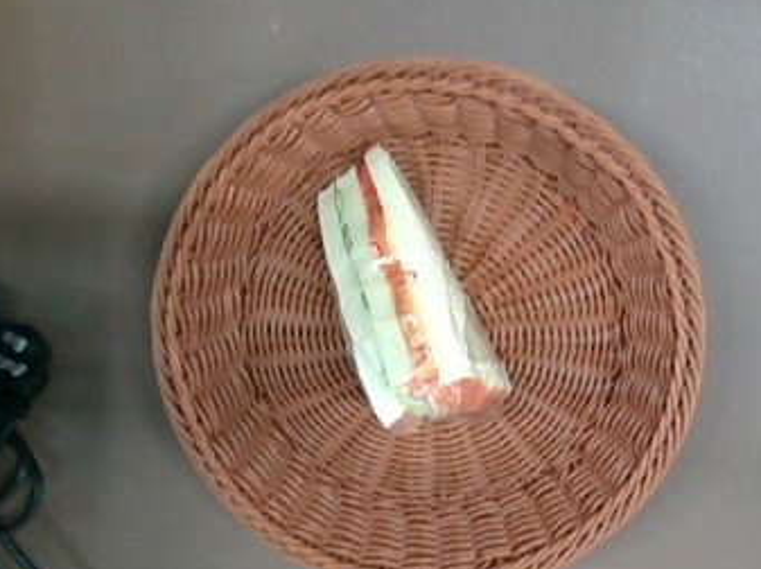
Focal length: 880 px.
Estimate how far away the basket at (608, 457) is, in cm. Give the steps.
Physical span ≈ 29.4 cm
Edge pixels: (152, 328), (705, 328)
Span in pixels = 705 - 152 = 553 px
Distance from the camera = focal length × physical span / span in pixels = 880 × 29.4 / 553 = 46.8 cm
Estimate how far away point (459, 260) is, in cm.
49.0
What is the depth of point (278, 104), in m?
0.43
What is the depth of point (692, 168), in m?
0.48
